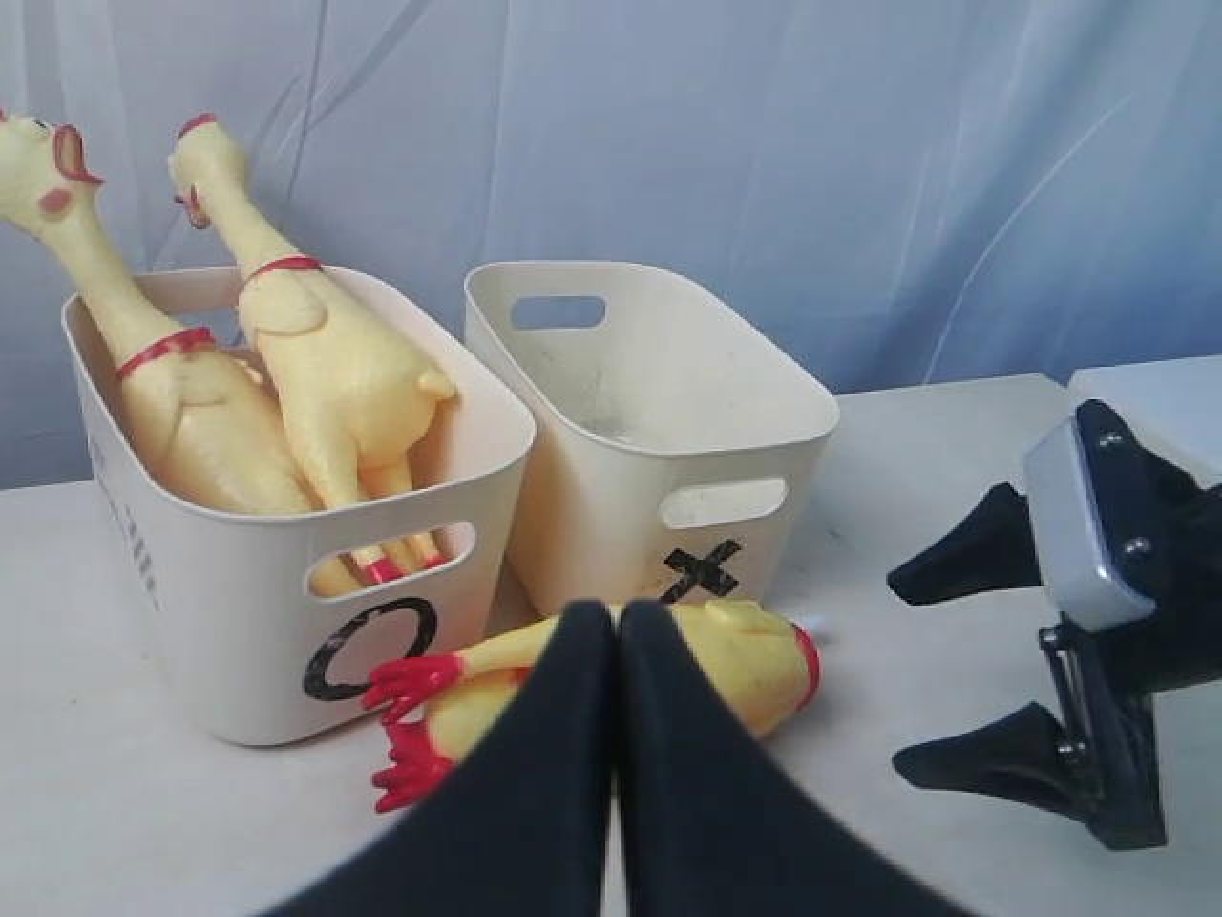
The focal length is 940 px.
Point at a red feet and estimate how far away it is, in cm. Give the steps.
Position in the image: (405, 682)
Endpoints: (366, 708), (448, 653)
Apparent size = √((448 − 366)² + (708 − 653)²) = 99 px
Actual size ≈ 4.3 cm
Distance = focal length × actual size ÷ apparent size = 940 × 4.3 ÷ 99 = 40.8 cm
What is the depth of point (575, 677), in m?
0.094
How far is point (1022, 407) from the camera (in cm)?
94.5
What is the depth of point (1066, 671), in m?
0.332
